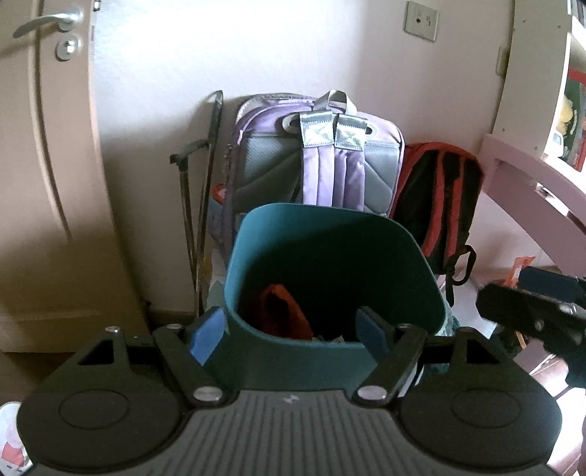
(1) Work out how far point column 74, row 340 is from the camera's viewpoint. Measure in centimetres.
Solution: 69.9 cm
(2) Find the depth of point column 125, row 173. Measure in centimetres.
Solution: 58.8 cm
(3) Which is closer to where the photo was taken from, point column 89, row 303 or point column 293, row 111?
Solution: point column 293, row 111
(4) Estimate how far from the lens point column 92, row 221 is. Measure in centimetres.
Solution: 53.8 cm
